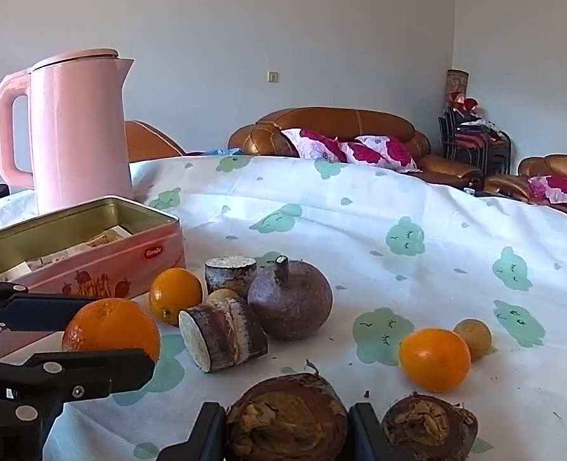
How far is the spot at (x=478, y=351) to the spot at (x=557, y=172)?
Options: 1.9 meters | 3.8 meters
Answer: 3.8 meters
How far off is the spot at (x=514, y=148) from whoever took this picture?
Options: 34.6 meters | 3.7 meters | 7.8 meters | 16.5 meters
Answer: 3.7 meters
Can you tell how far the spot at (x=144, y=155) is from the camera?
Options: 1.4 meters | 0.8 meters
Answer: 1.4 meters
